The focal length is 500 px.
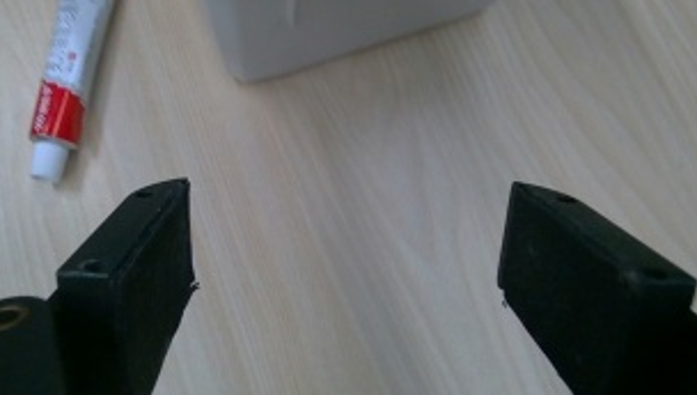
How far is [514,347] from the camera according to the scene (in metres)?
0.26

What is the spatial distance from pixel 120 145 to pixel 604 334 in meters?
0.23

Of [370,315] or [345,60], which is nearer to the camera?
[370,315]

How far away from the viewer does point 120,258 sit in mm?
67

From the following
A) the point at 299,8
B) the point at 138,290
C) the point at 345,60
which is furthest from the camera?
the point at 345,60

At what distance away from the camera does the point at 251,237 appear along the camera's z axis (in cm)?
24.5

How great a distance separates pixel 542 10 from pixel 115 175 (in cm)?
25.4

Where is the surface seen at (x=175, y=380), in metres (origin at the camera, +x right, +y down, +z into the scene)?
(-0.081, 0.085, 0.228)

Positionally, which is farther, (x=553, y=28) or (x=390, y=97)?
(x=553, y=28)

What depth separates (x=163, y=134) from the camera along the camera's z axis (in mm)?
247

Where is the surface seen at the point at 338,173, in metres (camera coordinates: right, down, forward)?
(-0.006, -0.013, 0.258)

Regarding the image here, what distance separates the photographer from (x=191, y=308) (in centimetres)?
23.5

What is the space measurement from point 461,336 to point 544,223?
7.00 inches

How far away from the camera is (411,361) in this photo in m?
0.25

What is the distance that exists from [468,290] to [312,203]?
8.9cm

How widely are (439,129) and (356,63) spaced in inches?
2.25

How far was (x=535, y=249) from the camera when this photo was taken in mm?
93

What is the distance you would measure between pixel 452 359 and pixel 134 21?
9.44 inches

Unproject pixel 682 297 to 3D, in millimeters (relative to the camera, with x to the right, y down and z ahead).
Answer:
(43, 13, 70)

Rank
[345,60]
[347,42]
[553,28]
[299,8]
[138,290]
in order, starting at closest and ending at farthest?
[138,290], [299,8], [347,42], [345,60], [553,28]

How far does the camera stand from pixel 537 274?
3.63 inches

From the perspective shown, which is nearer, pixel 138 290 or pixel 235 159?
pixel 138 290

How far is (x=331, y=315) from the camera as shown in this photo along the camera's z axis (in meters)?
0.24
